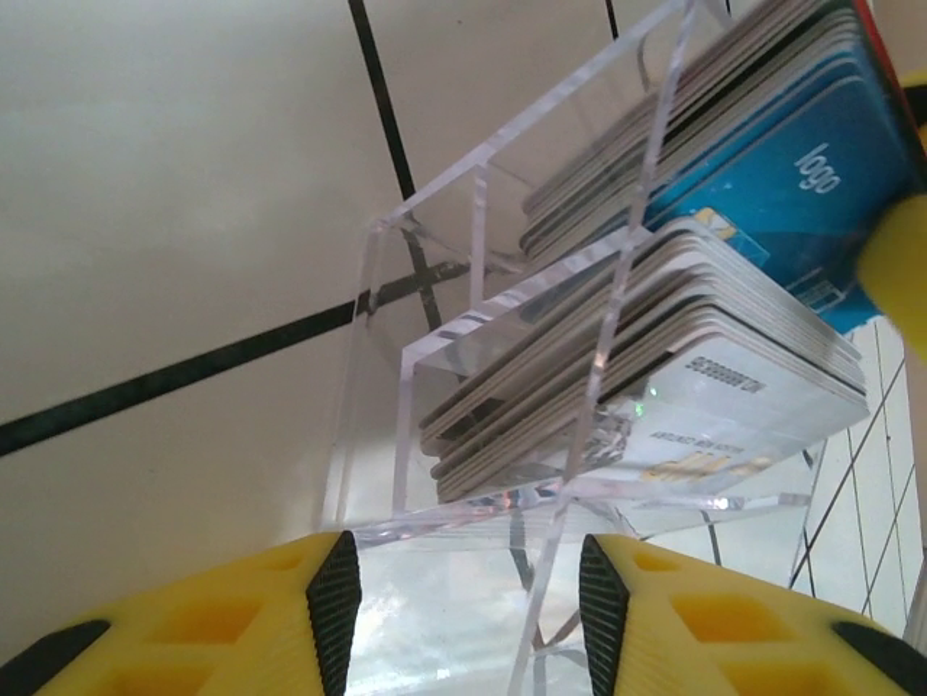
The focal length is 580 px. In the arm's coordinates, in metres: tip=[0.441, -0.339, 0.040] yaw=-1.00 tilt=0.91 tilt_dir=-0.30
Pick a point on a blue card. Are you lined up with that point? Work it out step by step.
Blue card: pixel (813, 189)
Spot straight below the gripper: (383, 535)
Offset right in the picture ~ 0.025 m
Offset up in the picture ~ 0.057 m
Picture right, in the arm's axes = (cos(yaw), sin(yaw)) = (cos(-1.00), sin(-1.00)) = (0.540, -0.841)
Picture up, in the arm's axes = (-sin(yaw), cos(yaw)) = (0.841, 0.540)
Move = offset right * picture right + offset up * picture up = 0.025 * (0.540, -0.841) + 0.057 * (0.841, 0.540) = (0.061, 0.010) m
New position = tip + move = (0.441, -0.339) + (0.061, 0.010) = (0.502, -0.329) m
Distance to move = sqrt(0.061**2 + 0.010**2) = 0.062 m
Lined up (within 0.02 m)? 0.062 >= 0.02, so no
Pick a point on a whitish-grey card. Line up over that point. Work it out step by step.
Whitish-grey card: pixel (726, 398)
Spot straight below the gripper: (383, 535)
Offset right in the picture ~ 0.023 m
Offset up in the picture ~ 0.026 m
Picture right, in the arm's axes = (cos(yaw), sin(yaw)) = (cos(-1.00), sin(-1.00)) = (0.540, -0.841)
Picture up, in the arm's axes = (-sin(yaw), cos(yaw)) = (0.841, 0.540)
Move = offset right * picture right + offset up * picture up = 0.023 * (0.540, -0.841) + 0.026 * (0.841, 0.540) = (0.034, -0.005) m
New position = tip + move = (0.441, -0.339) + (0.034, -0.005) = (0.475, -0.344) m
Distance to move = sqrt(0.034**2 + (-0.005)**2) = 0.034 m
Lined up already (within 0.02 m)? 0.034 >= 0.02, so no
